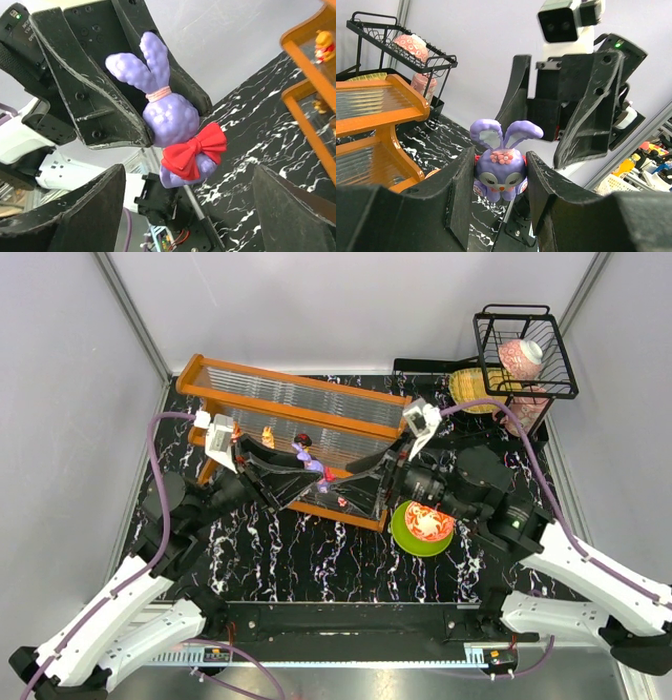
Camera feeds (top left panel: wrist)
Operator: Find the distance between the red bow at (190, 156) and the camera. (Unit: inches)
Robot: 6.1
Operator: Which of the point at (151, 96) and the point at (60, 186) is at the greater distance from the camera?
Robot: point at (60, 186)
Operator: Answer this for the image: the point at (144, 182) closer to the camera than the point at (81, 243)?
Robot: no
Operator: For this image, determine the depth of the point at (141, 33). (Unit: inches)
Robot: 8.1
Operator: what is distance of the point at (148, 81) to the camera
(Unit: inches)
Robot: 6.1
Operator: What depth does the camera see the point at (204, 148) at? (Unit: inches)
Robot: 6.3
